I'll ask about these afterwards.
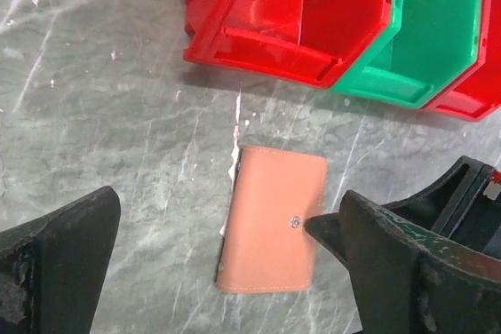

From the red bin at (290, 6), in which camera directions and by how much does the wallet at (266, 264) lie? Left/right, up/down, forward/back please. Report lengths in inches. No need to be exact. left 1, then down 8, then back 1
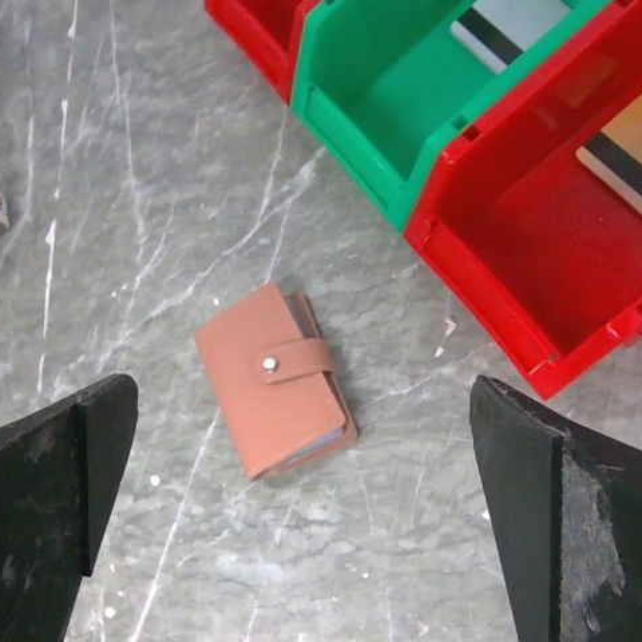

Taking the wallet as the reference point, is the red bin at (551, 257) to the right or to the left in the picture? right
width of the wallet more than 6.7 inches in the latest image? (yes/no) no
